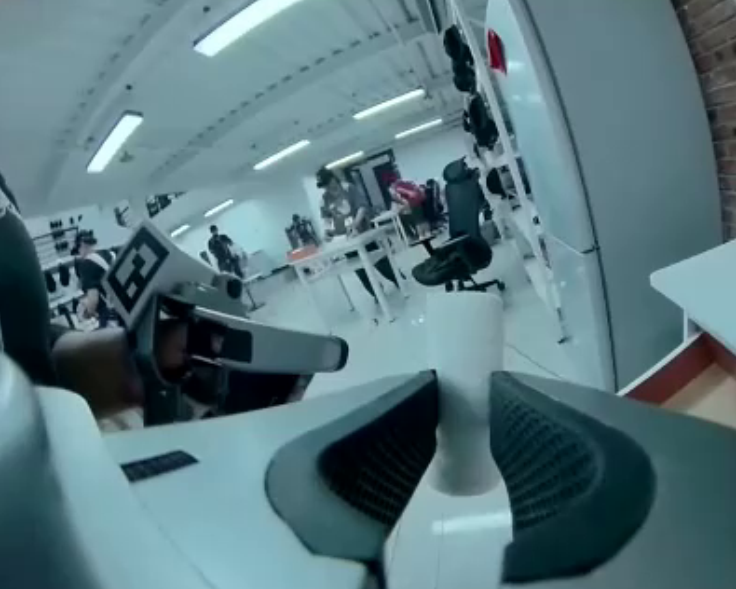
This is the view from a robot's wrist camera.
Query: Say how much deeper the spot at [593, 338] sits than the small white cylinder at [461, 388]. Measure in centimeters.
Result: 68.5
Query: From where this photo was taken, how far away is the spot at [449, 246]? Measure in centimeters.
Result: 187.7
Query: The spot at [498, 263] or the spot at [543, 246]: which one is nearer the camera?
Result: spot at [543, 246]
Query: Find the depth of the spot at [692, 286]. Measure in centimeters.
Result: 24.9
